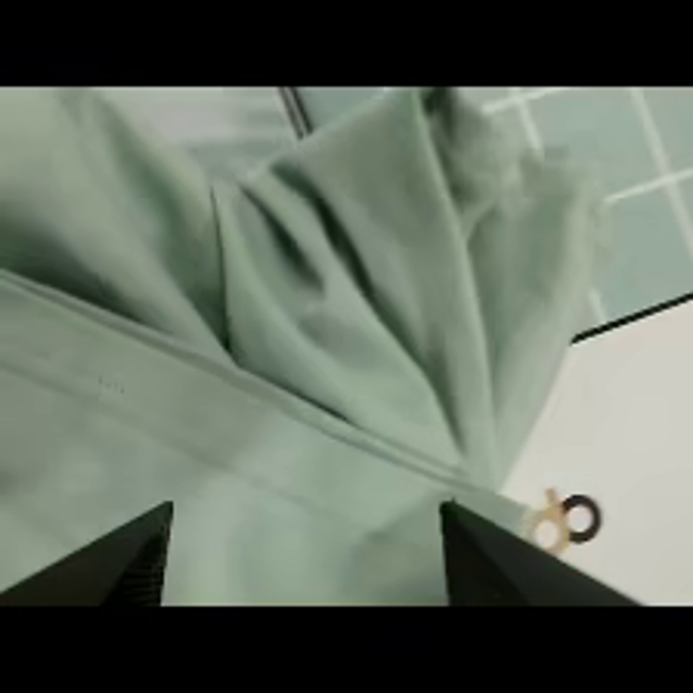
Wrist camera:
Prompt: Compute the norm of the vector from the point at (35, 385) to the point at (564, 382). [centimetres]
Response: 21.6

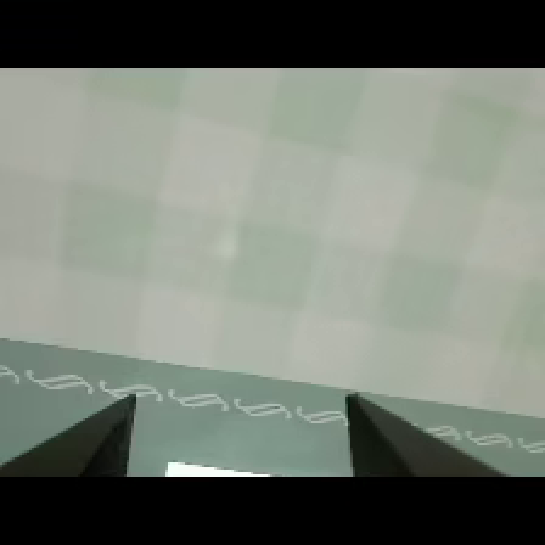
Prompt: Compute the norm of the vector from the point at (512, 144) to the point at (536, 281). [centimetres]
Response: 8.1

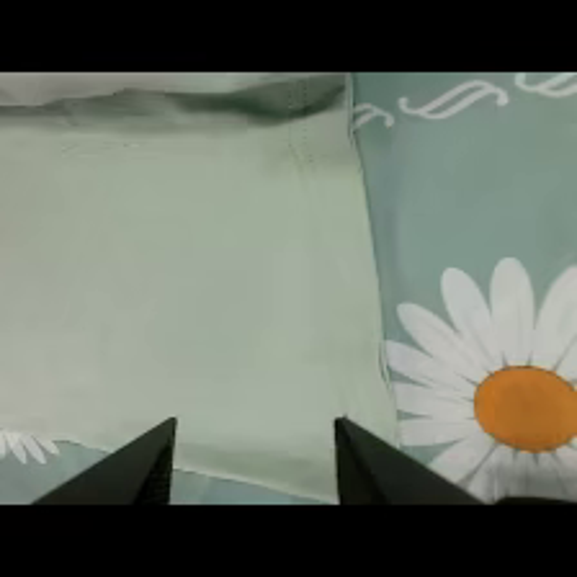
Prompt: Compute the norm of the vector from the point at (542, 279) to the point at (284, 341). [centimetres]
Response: 10.9

